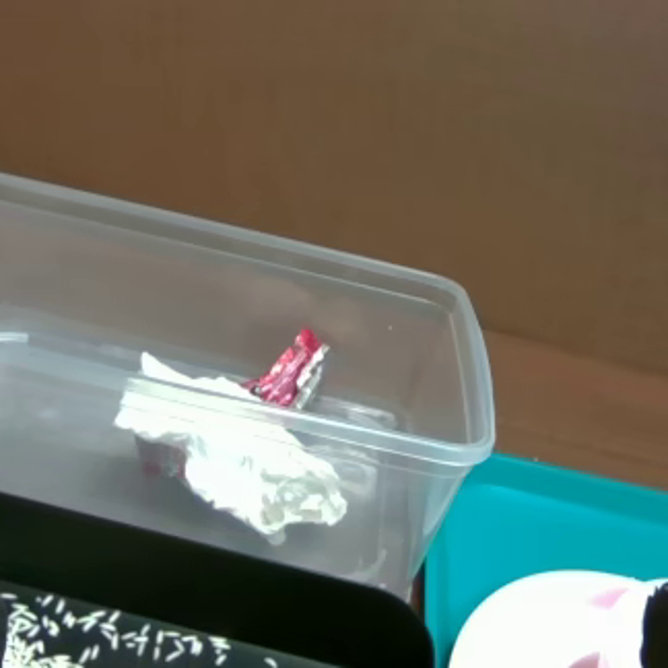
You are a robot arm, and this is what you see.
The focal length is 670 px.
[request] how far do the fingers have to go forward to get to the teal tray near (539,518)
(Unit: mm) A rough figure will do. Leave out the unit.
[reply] 245
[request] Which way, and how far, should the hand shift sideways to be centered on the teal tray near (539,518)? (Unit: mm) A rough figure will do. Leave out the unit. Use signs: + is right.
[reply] 124
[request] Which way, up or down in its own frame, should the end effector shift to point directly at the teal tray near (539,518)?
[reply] down
